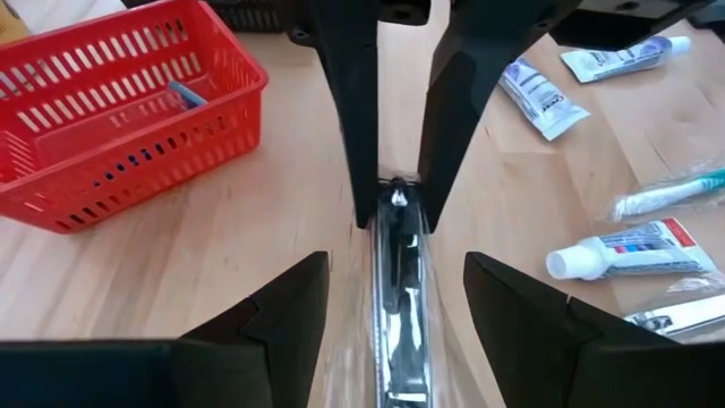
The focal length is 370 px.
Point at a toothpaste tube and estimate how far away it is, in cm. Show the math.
Pixel: (650, 249)
Edge pixels: (628, 229), (631, 275)
Span in pixels = √((631 - 628)² + (275 - 229)²) = 46 px
Actual span ≈ 2.7 cm
Depth = focal length × actual span / span in pixels = 370 × 2.7 / 46 = 21.7 cm
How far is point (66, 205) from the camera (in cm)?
18.9
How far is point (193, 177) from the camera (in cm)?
23.4
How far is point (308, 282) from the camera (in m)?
0.08
